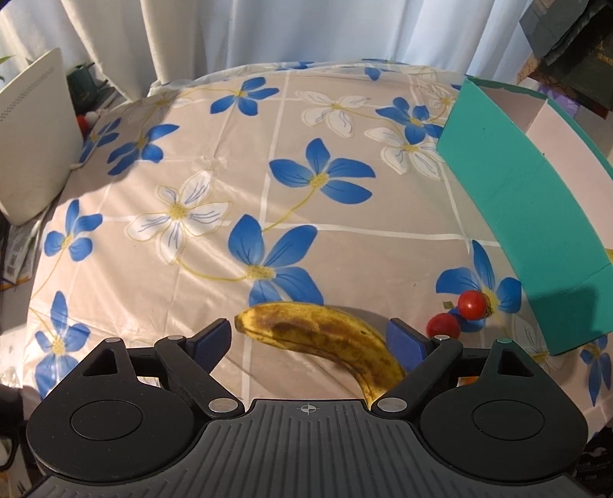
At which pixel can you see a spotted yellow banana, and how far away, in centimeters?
(326, 339), 18.2 centimeters

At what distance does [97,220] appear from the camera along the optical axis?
0.258 metres

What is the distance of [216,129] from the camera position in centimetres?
32.7

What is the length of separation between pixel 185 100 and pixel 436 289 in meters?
0.422

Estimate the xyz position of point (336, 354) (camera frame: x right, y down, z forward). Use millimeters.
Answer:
(19, 68, 182)

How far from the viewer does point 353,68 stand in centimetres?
40.1

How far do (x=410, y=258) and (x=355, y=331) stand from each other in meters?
0.101

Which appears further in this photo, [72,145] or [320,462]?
[72,145]

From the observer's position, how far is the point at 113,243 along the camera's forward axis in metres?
0.246

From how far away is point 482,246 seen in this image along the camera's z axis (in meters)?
0.256

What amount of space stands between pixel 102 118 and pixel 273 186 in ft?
1.195

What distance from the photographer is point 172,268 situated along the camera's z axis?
0.236m

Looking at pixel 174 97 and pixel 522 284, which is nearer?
pixel 522 284

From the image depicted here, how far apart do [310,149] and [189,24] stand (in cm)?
33.5

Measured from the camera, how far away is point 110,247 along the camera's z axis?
0.244 m

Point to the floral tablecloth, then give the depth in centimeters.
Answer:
(230, 161), 29.8 centimeters

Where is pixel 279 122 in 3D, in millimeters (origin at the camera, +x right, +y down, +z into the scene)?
(-35, -164, 334)

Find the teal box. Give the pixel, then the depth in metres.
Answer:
(536, 215), 0.199 metres

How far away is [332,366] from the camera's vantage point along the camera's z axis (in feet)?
0.661

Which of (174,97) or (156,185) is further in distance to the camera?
(174,97)
